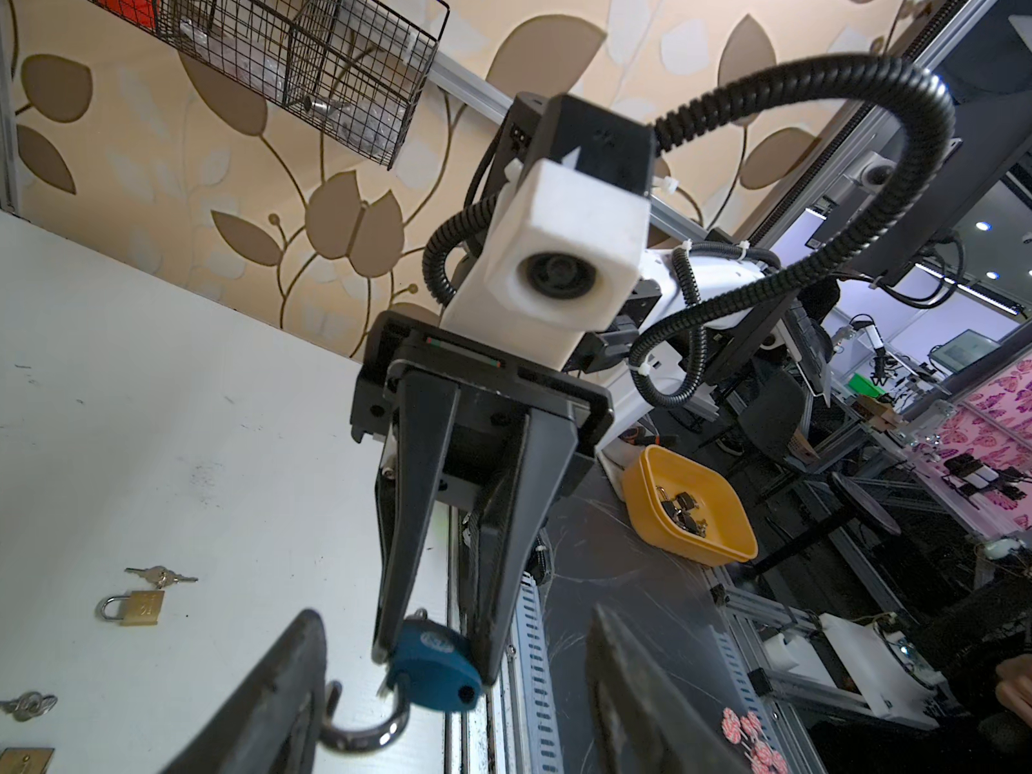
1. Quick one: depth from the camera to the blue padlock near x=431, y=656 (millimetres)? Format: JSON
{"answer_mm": 111}
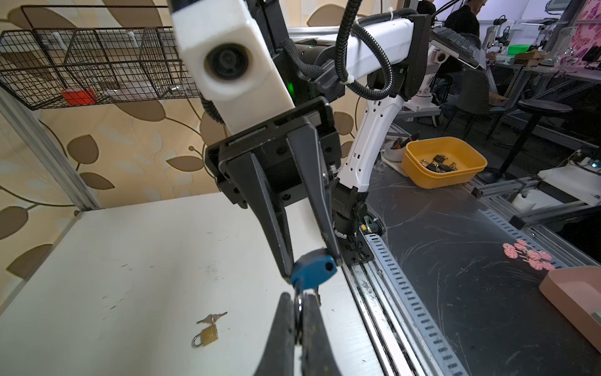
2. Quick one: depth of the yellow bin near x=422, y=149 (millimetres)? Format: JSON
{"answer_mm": 764}
